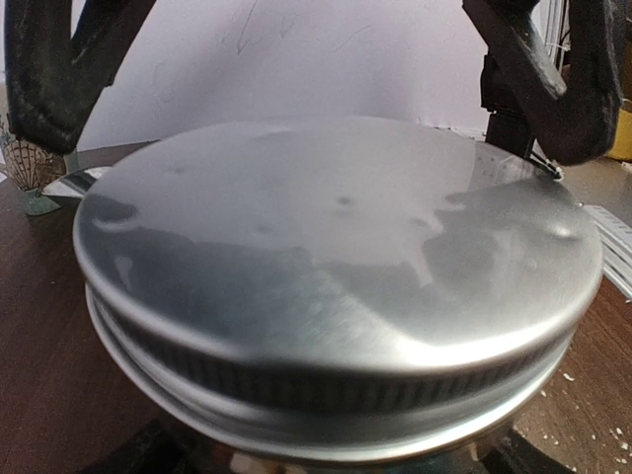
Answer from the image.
Which sits closer to the camera, the spot at pixel (x=556, y=417) or the spot at pixel (x=401, y=26), in this frame?
A) the spot at pixel (x=556, y=417) B) the spot at pixel (x=401, y=26)
Answer: A
Find the distance between the spot at pixel (x=66, y=292) and the camera.
A) 0.165 m B) 0.259 m
Answer: A
i need the depth for the spot at pixel (x=391, y=69)
A) 1.090 m B) 0.522 m C) 0.250 m D) 0.120 m
Answer: B
Which one is farther, camera-wise: the spot at pixel (x=60, y=308) or the spot at pixel (x=289, y=81)?
A) the spot at pixel (x=60, y=308) B) the spot at pixel (x=289, y=81)
Answer: B
How far away does the spot at pixel (x=461, y=44) sit from the point where this was shot?
A) 0.139 m B) 0.266 m C) 0.509 m
Answer: C
How far do you reckon the spot at pixel (x=391, y=69) is from the spot at pixel (x=401, y=26)?
A) 0.219 m B) 0.135 m C) 0.084 m D) 0.052 m
Answer: C
how far away is the spot at pixel (x=461, y=44) from the spot at pixel (x=66, y=292)
A) 2.423 m B) 1.283 m C) 0.679 m
Answer: C
